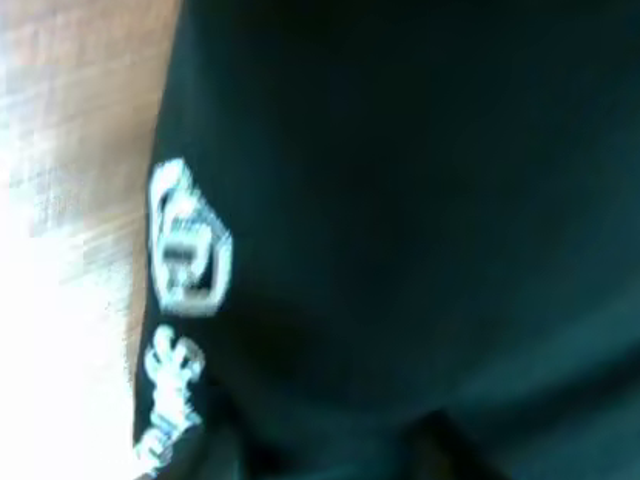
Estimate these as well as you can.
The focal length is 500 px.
Q: What's the distance from my viewpoint to point (22, 101) (metres)?
A: approximately 0.086 m
Q: Which object lies further away from the lens, point (60, 212) or point (59, 440)?
A: point (59, 440)
Q: please estimate depth for point (60, 88)
Answer in metres.
A: approximately 0.087 m
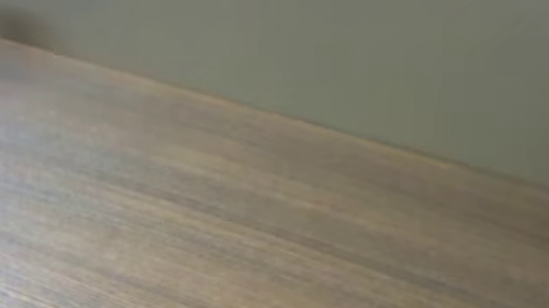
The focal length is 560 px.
Q: What's the distance from my viewpoint to point (248, 144) (metres)?
A: approximately 0.580 m
Q: Which object lies further away from the lens, point (428, 116) or point (288, 300)?
A: point (428, 116)
Q: please estimate depth for point (70, 47)
Answer in metres.
A: approximately 0.730 m
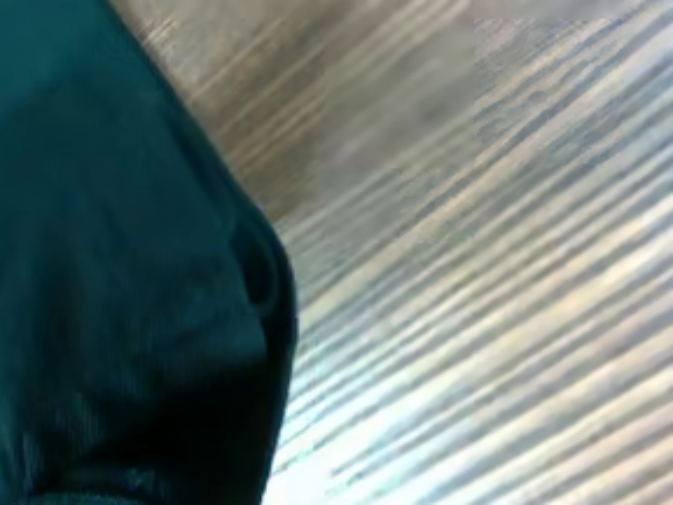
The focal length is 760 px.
Q: What's the distance from my viewpoint to point (449, 330) (metres)?
A: approximately 0.185 m
Q: please estimate depth for point (314, 319)
Answer in metres.
A: approximately 0.186 m
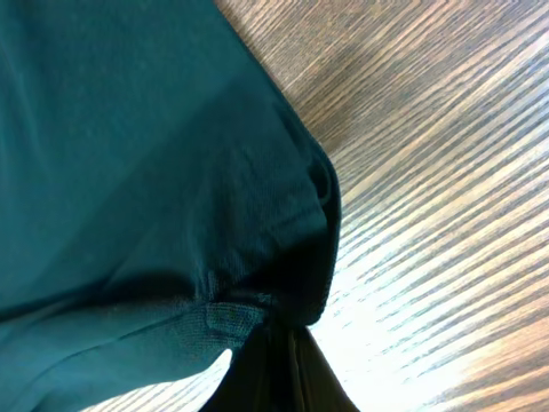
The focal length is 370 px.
Q: What's the distance from my viewpoint to point (334, 294) (metres)?
A: approximately 0.199 m
Q: please estimate depth for point (177, 298)
Answer in metres.
A: approximately 0.216 m
